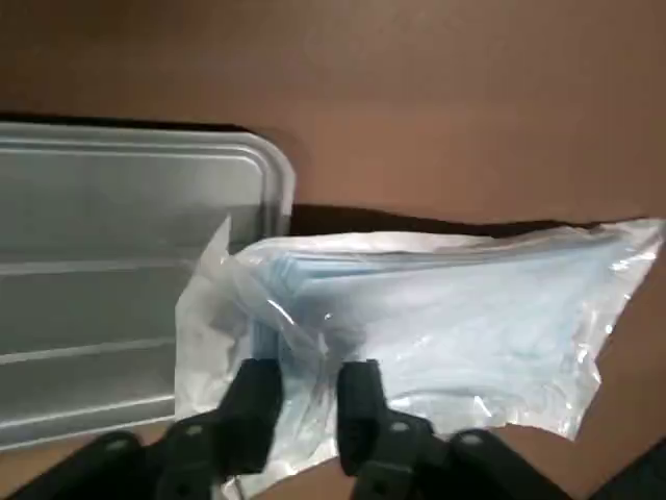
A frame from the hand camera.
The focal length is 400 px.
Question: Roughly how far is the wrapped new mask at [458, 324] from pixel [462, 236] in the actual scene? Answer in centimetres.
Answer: 4.7 centimetres.

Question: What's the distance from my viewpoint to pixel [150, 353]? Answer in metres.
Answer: 0.172 metres.

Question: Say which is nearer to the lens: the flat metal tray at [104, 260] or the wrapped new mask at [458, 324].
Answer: The flat metal tray.

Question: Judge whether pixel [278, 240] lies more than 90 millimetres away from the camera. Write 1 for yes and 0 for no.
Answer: 1

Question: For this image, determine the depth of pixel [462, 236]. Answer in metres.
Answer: 0.172 metres.

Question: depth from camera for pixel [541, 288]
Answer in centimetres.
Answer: 19.9 centimetres.

